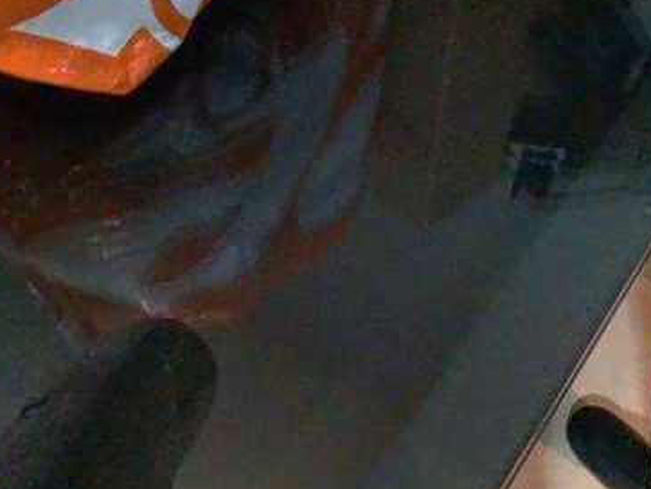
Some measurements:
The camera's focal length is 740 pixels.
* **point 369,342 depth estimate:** 0.258 m
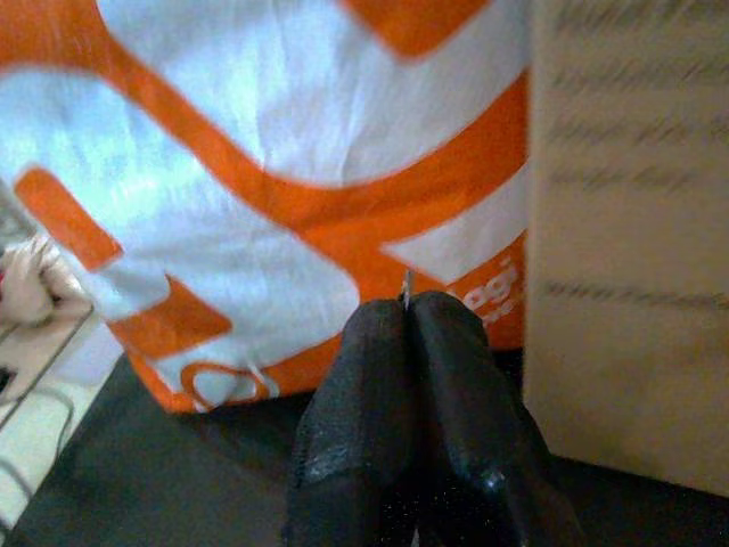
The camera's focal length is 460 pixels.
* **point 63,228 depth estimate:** 0.237 m
